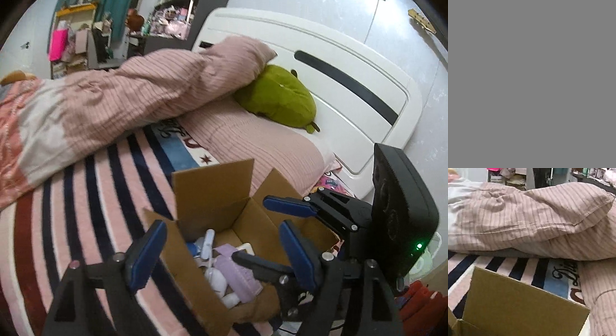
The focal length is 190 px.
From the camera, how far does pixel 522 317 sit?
18.3 cm

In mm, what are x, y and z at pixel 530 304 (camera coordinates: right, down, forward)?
(-1, 51, 181)

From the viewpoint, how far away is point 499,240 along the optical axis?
1.538 feet

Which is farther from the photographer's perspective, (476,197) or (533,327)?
(476,197)

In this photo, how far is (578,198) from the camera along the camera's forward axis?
1.422ft

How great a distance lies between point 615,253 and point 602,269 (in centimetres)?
6.1

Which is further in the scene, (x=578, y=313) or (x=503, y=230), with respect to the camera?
(x=503, y=230)

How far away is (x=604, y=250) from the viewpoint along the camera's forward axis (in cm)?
47.0

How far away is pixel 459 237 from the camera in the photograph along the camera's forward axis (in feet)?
1.558

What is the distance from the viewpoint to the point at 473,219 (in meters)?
0.485

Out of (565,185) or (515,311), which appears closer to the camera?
(515,311)

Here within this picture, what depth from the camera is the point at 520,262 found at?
55.1 cm

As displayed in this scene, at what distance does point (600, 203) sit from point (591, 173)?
1.259 m

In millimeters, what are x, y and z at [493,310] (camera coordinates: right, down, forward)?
(-40, 61, 186)

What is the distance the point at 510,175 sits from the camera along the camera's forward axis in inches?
98.15

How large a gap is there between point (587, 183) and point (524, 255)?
28.6cm

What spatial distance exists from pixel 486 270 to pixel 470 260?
1.120 ft

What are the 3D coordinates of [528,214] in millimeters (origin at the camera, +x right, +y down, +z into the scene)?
(-5, -95, 475)

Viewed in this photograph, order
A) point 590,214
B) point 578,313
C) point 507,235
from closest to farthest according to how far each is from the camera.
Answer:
point 578,313 < point 590,214 < point 507,235

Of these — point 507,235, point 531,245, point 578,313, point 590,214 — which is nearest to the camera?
point 578,313

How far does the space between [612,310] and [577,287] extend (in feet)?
0.484

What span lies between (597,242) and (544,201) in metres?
0.173

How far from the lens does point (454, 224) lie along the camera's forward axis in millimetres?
484
